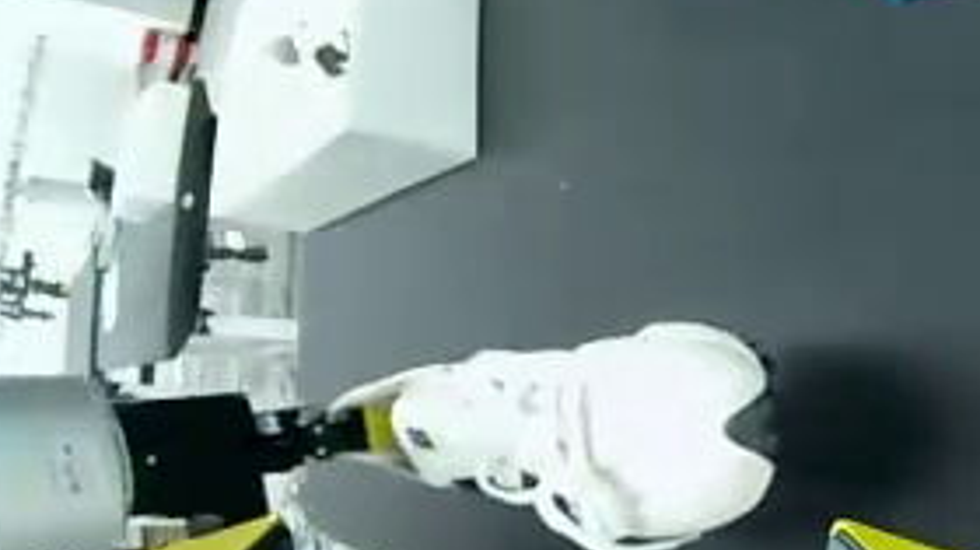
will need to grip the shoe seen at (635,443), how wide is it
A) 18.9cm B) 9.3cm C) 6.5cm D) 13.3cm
B
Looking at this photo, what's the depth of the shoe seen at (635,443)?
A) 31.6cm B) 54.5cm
A
